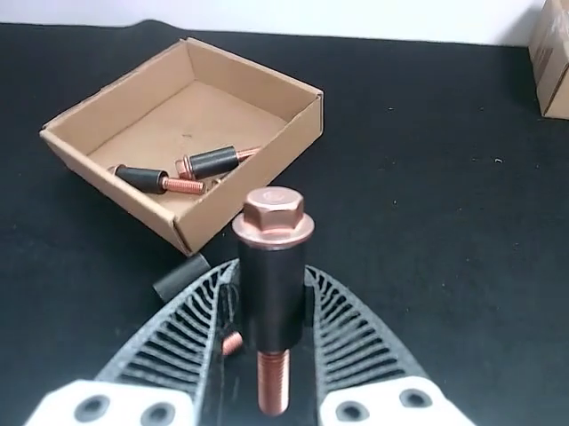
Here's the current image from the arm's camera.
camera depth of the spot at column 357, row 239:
28.3 cm
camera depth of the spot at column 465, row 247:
27.1 cm
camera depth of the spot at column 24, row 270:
29.5 cm
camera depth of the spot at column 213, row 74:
38.7 cm
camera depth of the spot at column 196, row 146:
34.9 cm
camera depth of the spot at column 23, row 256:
30.3 cm
